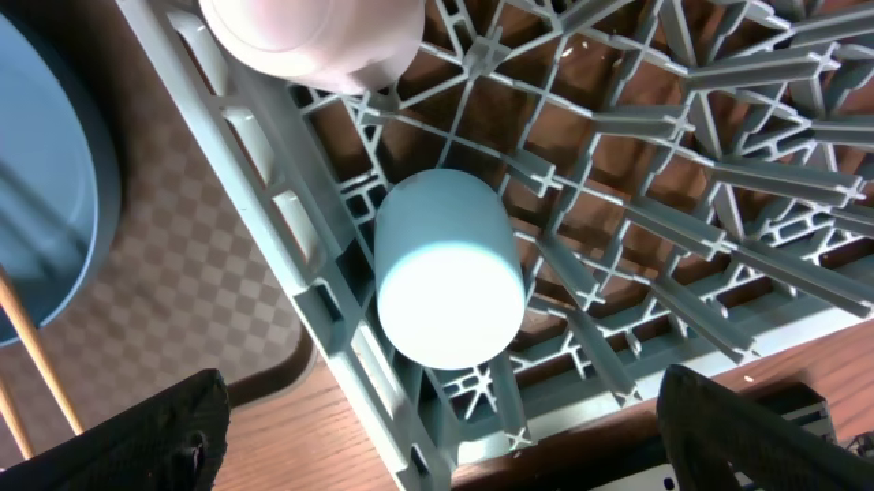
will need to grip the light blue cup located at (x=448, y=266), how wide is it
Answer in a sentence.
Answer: To grasp the light blue cup located at (x=448, y=266), the gripper must open about 56 mm.
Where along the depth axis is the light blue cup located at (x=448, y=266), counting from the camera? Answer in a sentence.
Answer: The camera is separated from the light blue cup located at (x=448, y=266) by 165 mm.
